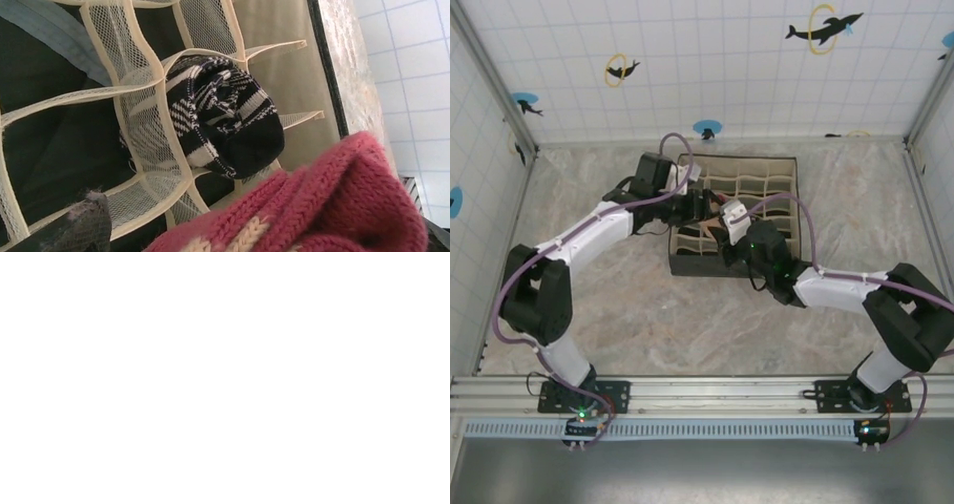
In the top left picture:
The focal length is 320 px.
Question: the organizer near (295, 27) relative to the jaws, all three axes please
(Unit: inches) No need to be exact. Tell me briefly.
Answer: The move is 2 inches right, 0 inches up and 8 inches forward.

